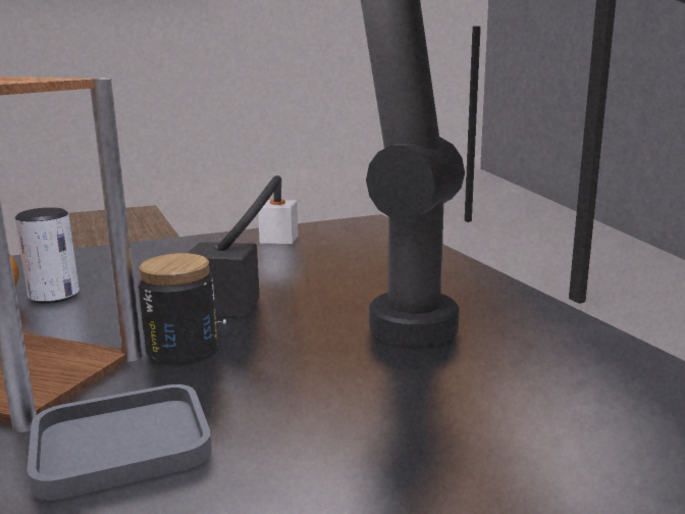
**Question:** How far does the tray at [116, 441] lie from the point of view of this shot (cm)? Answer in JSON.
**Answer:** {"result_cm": 61.1}

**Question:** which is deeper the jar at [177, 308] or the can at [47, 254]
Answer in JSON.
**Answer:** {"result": "can"}

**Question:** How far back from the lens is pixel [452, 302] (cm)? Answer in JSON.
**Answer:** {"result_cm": 83.3}

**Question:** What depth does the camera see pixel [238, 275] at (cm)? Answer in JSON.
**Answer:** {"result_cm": 87.1}

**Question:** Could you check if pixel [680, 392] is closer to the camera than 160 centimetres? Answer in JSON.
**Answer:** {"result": true}

